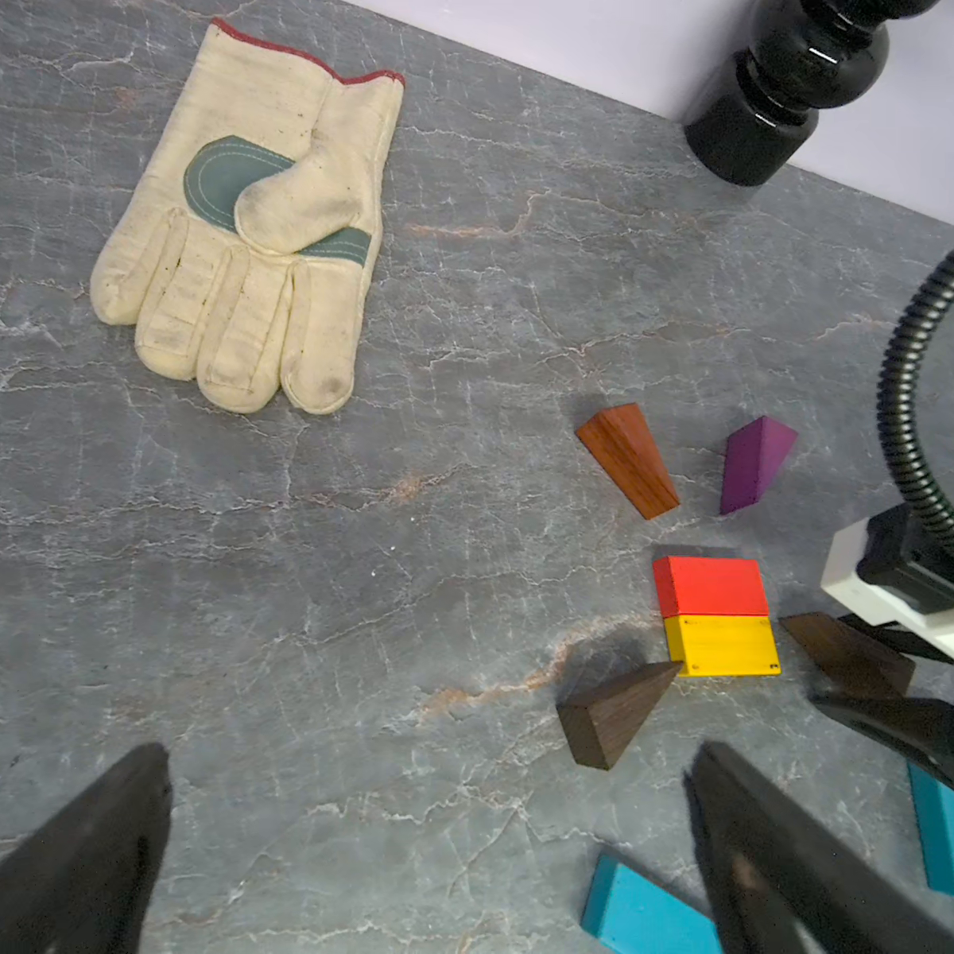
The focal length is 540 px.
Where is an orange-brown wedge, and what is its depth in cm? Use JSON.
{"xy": [628, 459], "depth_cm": 30.3}
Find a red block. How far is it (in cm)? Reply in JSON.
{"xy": [710, 585], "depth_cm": 29.5}
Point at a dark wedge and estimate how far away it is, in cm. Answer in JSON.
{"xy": [614, 715], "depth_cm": 24.1}
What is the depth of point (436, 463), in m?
0.295
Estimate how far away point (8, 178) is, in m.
0.288
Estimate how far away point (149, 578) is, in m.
0.239
